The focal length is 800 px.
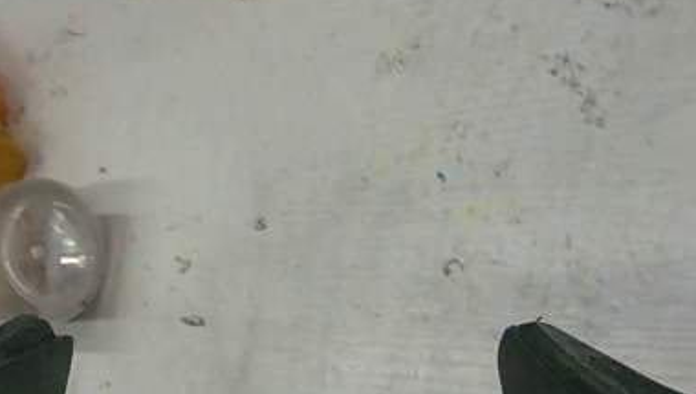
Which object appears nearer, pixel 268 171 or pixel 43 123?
pixel 268 171

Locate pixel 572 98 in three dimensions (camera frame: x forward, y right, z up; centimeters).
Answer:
(25.5, 7.0, 3.1)

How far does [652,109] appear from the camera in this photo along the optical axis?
0.242m

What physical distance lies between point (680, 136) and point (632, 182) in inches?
0.72

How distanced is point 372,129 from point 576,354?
174mm

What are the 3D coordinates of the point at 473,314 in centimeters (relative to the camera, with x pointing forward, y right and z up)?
(24.6, 3.8, -3.6)

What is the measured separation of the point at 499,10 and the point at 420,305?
0.104 metres

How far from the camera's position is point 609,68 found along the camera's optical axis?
0.252 metres

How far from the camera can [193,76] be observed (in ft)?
1.108

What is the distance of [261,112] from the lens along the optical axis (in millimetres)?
313

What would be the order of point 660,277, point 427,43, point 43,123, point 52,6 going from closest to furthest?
point 660,277 → point 427,43 → point 43,123 → point 52,6

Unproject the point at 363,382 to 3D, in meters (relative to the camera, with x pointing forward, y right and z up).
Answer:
(0.256, 0.005, -0.060)

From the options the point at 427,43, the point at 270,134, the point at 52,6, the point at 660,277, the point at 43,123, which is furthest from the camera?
the point at 52,6

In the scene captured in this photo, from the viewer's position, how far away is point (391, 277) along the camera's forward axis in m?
0.263

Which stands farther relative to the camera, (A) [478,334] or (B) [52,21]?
(B) [52,21]

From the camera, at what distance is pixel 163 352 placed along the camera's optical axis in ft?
0.977

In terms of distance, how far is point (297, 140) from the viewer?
0.986 ft

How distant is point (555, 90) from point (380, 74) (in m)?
0.065

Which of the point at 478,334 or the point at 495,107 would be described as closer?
the point at 478,334

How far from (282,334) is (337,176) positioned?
59mm

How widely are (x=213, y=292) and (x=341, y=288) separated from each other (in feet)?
0.180

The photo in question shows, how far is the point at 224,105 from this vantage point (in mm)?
324

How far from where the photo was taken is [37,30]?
0.403 m
